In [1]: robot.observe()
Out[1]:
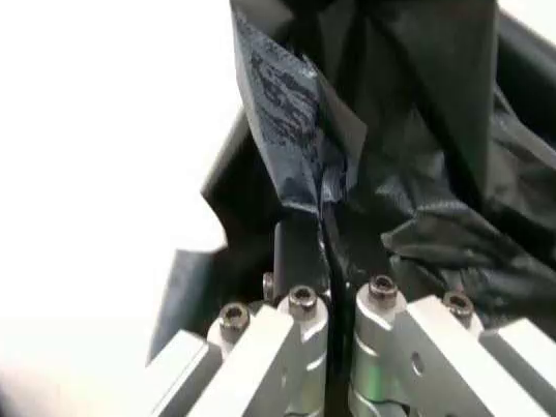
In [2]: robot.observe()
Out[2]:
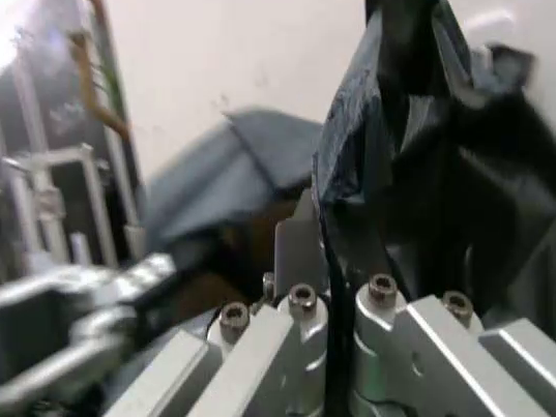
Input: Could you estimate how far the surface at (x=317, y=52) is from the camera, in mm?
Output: roughly 512mm
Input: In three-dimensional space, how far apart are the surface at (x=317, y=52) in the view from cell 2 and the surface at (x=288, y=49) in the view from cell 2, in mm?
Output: roughly 54mm
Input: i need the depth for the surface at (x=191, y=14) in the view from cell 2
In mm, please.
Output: roughly 649mm
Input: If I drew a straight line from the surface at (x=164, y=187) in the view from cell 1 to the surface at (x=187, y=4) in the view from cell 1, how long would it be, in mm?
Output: roughly 162mm
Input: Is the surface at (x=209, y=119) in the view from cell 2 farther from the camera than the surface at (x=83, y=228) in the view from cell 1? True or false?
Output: true
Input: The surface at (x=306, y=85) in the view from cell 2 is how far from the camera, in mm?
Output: roughly 533mm
